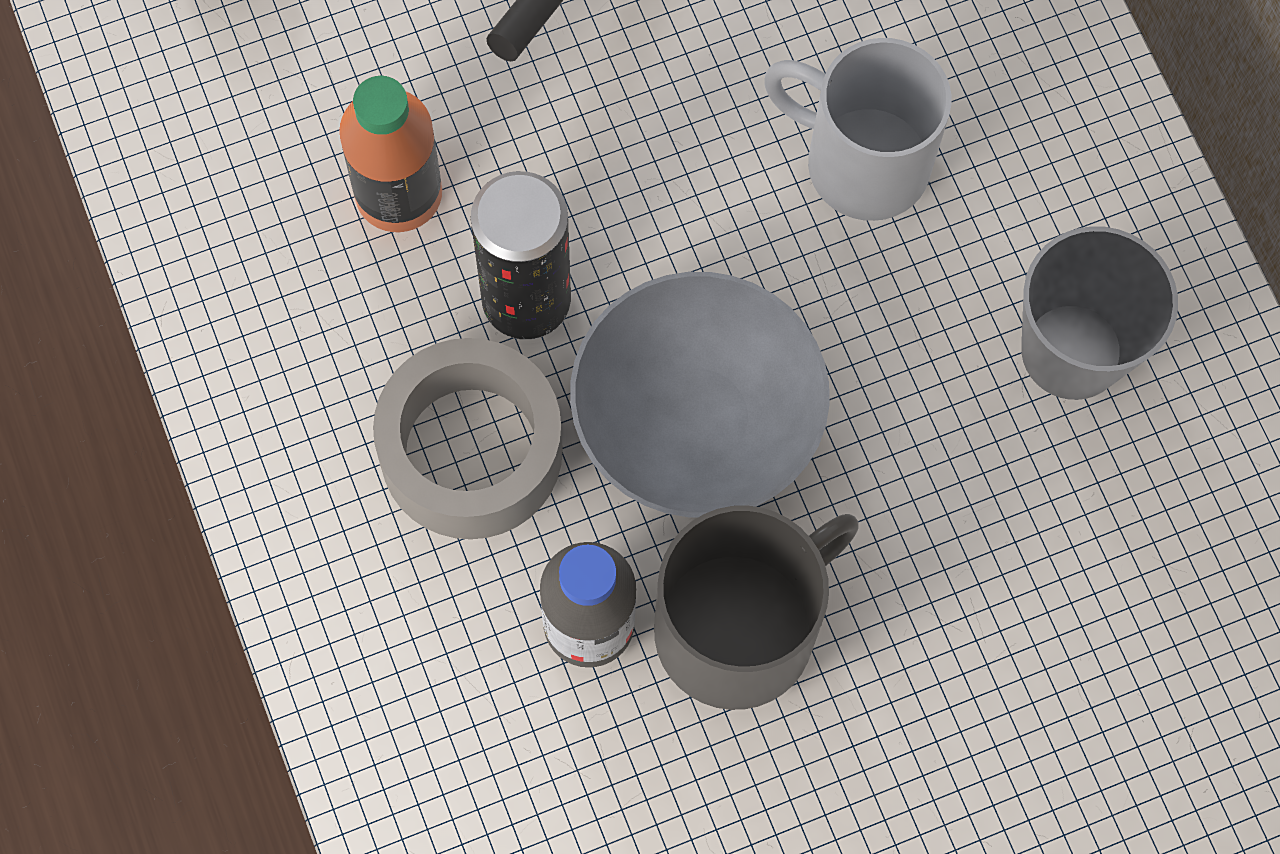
Operator: Looking at this photo, what's the depth of the can seen at (522,254) (m)?
Robot: approximately 1.35 metres
Operator: Find the distance between the cup seen at (1094,310) and the camera. Give it in m.
Robot: approximately 1.48 metres
Operator: At what distance from the camera does the spot at pixel (659,332) appear (m)?
Robot: approximately 1.46 metres
Operator: Depth estimate for the bottle seen at (391,156), please. Give it in m.
Robot: approximately 1.40 metres
Operator: Using depth, how far is the spot at pixel (659,332) from the cup seen at (1094,310) (m)?
Robot: approximately 0.26 metres
Operator: what depth is the spot at pixel (1242,320) at
Give it in m.
Robot: approximately 1.49 metres
Operator: Could you estimate how far the spot at pixel (791,433) is from the camera (m)?
Robot: approximately 1.44 metres
Operator: Distance of the spot at pixel (969,300) from the lens (m)?
Robot: approximately 1.49 metres
